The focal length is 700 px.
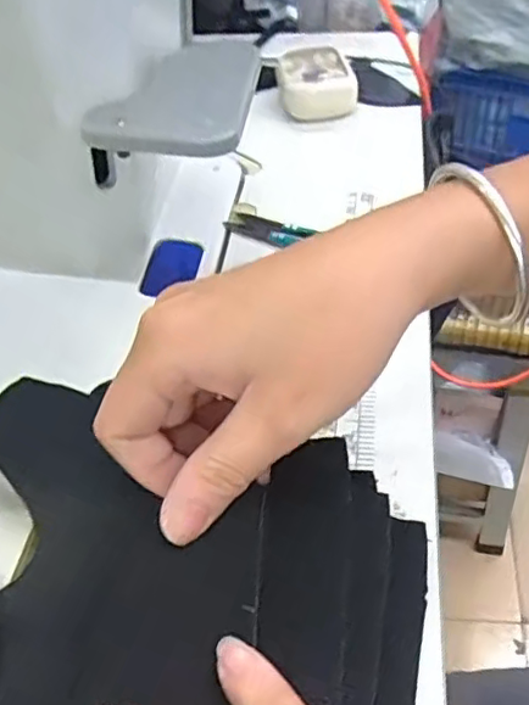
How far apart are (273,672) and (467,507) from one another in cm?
92.3

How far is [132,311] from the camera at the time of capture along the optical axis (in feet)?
1.259

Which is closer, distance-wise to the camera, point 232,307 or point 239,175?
point 232,307

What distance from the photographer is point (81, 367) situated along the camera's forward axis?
1.146 ft

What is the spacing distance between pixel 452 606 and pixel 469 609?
27 mm

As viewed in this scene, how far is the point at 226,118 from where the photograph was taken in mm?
337

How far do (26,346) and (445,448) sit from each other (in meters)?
0.694

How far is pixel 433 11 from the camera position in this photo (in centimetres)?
80.8

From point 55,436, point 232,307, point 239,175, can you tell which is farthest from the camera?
point 239,175

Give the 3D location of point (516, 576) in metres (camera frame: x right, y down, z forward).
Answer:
(0.404, 0.360, 1.058)

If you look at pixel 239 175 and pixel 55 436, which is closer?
pixel 55 436

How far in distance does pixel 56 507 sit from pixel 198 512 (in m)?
0.057

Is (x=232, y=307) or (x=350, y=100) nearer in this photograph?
(x=232, y=307)

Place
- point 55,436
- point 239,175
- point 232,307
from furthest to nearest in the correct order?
1. point 239,175
2. point 55,436
3. point 232,307

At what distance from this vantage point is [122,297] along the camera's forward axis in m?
0.389

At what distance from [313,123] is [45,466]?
0.375m

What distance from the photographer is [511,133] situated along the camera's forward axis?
1.054m

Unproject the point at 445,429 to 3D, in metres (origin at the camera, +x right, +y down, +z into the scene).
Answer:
(0.251, 0.108, 0.942)

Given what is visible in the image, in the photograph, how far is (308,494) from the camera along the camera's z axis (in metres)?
0.244

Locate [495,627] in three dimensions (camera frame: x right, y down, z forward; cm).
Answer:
(35.0, 41.8, 99.5)

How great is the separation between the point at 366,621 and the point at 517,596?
942 millimetres

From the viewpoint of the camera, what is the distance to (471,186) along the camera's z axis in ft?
0.727

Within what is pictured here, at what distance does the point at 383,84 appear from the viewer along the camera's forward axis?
575 millimetres
